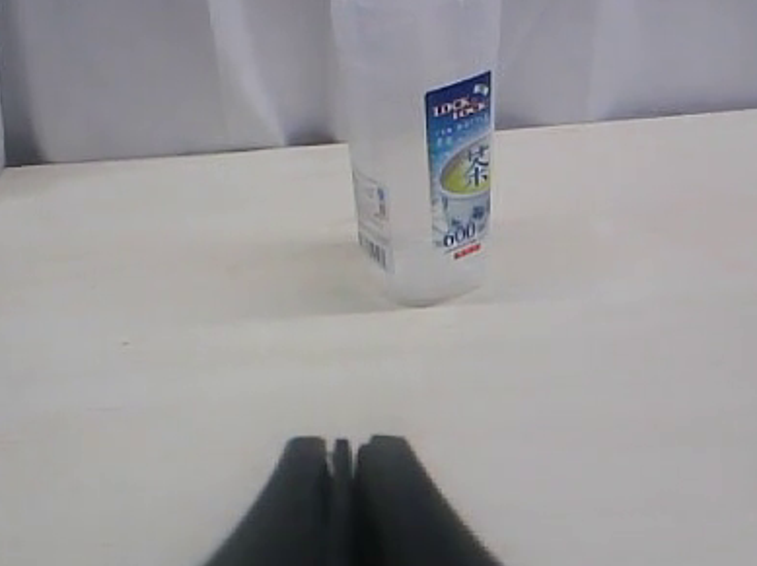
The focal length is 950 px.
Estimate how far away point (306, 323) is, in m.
0.491
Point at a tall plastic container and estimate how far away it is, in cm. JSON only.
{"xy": [417, 2], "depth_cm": 40.8}
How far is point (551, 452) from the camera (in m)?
0.396
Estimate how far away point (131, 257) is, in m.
0.565
